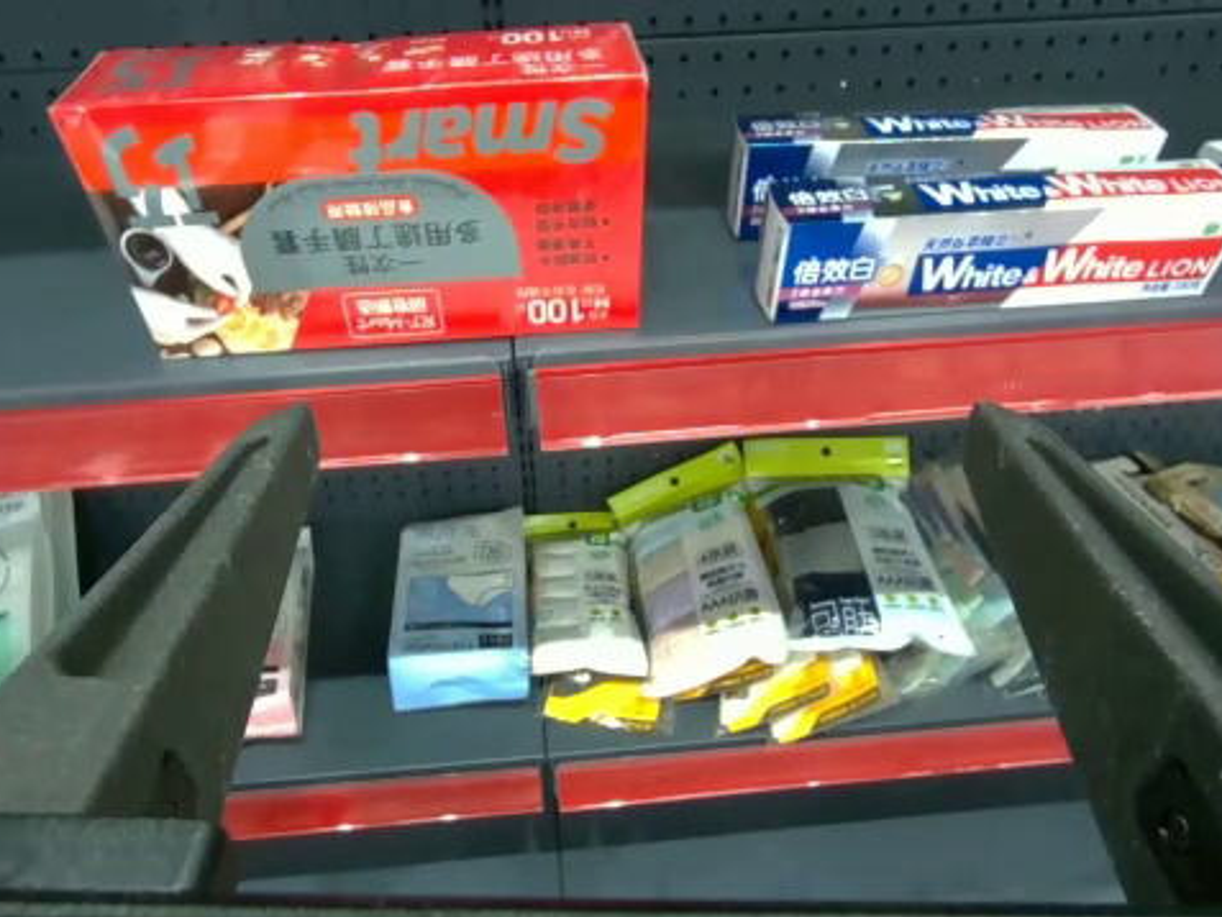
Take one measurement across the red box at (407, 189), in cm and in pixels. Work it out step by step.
Real span ≈ 23.1 cm
Opposite edges: (95, 207), (640, 177)
Span in the image = √((640 − 95)² + (207 − 177)²) = 546 px
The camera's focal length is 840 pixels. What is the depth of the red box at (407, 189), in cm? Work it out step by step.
Distance = focal length × real span ÷ span in the image = 840 × 23.1 ÷ 546 = 35.5 cm
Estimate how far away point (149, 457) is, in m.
0.394
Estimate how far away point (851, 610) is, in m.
0.698
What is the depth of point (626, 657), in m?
0.734
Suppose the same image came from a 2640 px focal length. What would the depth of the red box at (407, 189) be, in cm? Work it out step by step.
Distance = focal length × real span ÷ span in the image = 2640 × 23.1 ÷ 546 = 111.7 cm
